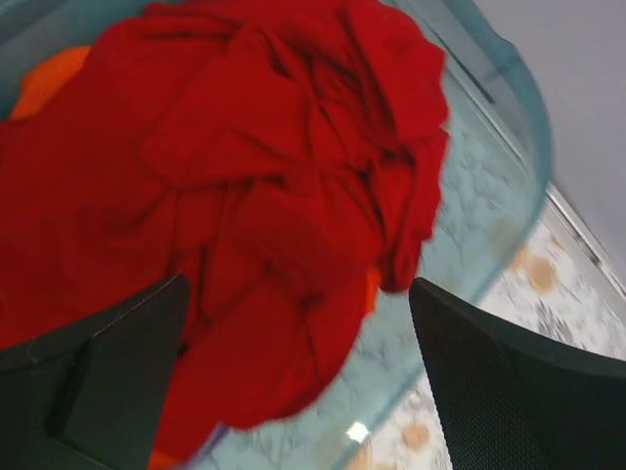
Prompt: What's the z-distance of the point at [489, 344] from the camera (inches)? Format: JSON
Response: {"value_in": 3}

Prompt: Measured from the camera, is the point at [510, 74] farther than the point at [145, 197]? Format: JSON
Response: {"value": true}

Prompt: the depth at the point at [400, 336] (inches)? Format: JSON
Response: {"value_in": 11}

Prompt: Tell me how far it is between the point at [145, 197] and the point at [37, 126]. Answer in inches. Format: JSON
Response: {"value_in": 2}

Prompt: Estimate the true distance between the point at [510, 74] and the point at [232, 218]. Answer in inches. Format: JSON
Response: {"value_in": 7}

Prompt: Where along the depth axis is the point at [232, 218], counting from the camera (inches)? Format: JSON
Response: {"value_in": 7}

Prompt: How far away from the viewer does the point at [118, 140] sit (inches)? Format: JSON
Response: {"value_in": 7}

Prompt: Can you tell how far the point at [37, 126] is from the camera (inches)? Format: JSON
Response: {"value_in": 7}

